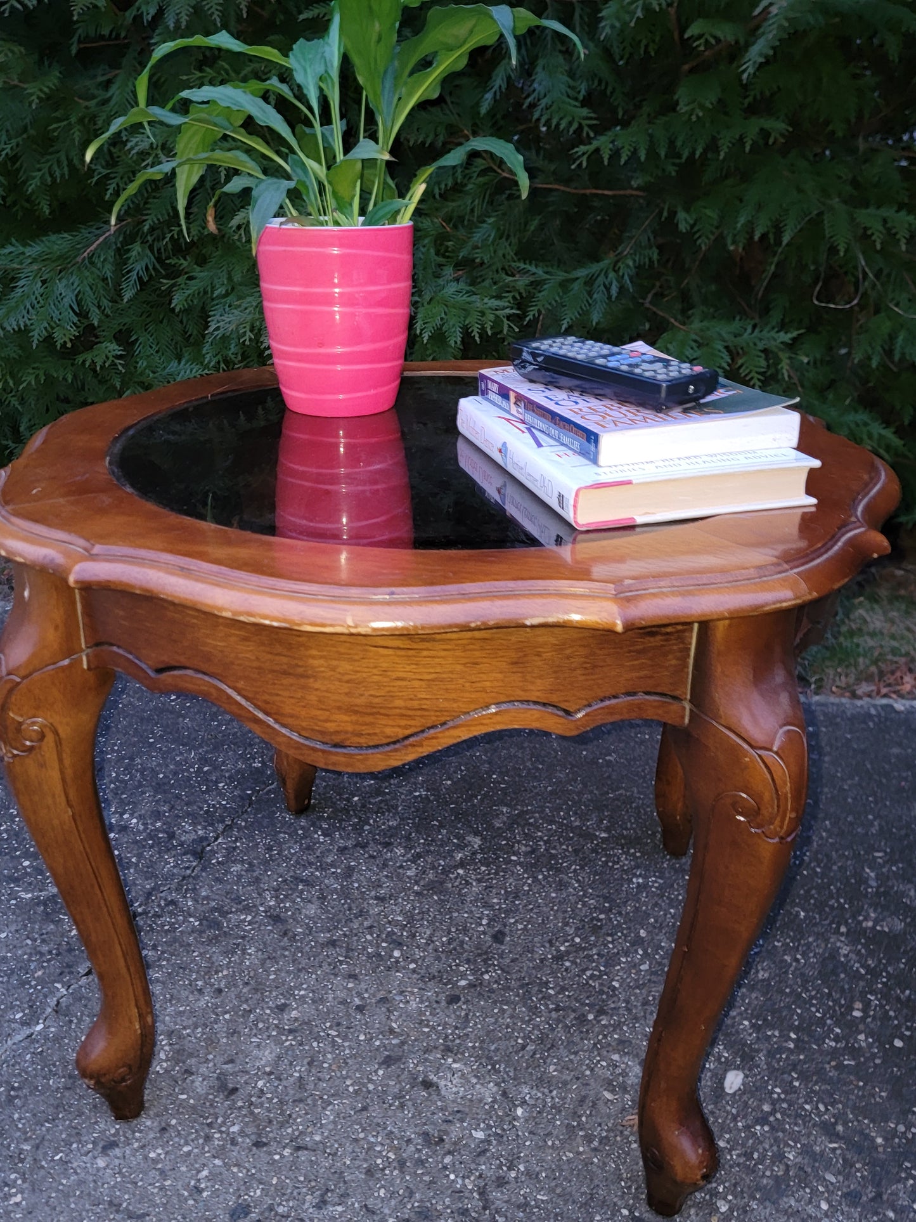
[INFO] depth reading for the black remote control (mm): 1002
[INFO] depth at the stack of books (mm): 927
[INFO] camera proximity the ribbed pink vase at column 336, row 313 vs the white book at column 634, row 479: white book
[INFO] lens-to-cabriole table leg at column 727, row 875 distance (mm): 930
[INFO] distance camera to the spot at pixel column 880, row 944 (mm): 1359
[INFO] the spot at pixel column 324, row 704 camera range (mm): 898
[INFO] the spot at pixel column 365, row 403 camera distance (mm): 1249
[INFO] the spot at pixel column 903, row 1046 depth value (mm): 1233
